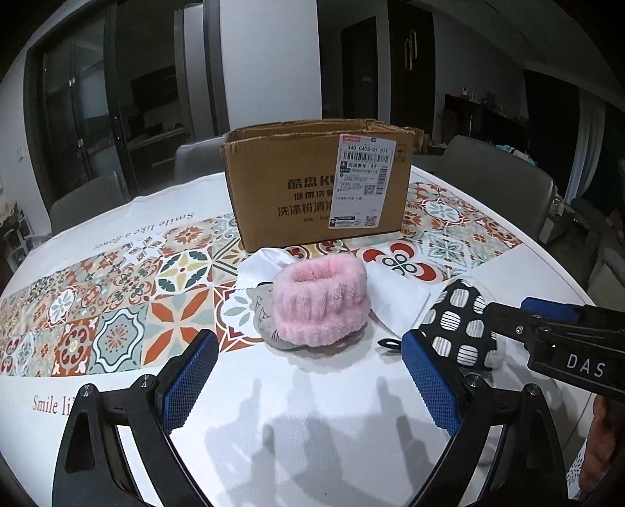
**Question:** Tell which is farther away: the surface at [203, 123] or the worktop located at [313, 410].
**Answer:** The surface at [203, 123] sits farther back.

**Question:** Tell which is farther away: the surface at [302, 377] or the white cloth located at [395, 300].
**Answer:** The white cloth located at [395, 300] sits farther back.

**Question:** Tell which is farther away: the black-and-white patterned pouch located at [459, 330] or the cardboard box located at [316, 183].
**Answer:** The cardboard box sits farther back.

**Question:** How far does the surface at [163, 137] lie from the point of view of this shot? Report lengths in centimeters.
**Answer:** Around 242.1 centimeters.

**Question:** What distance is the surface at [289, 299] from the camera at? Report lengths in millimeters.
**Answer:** Looks like 163 millimeters.

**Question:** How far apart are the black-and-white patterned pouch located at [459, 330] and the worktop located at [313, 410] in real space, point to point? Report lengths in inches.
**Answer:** ~5.3 inches

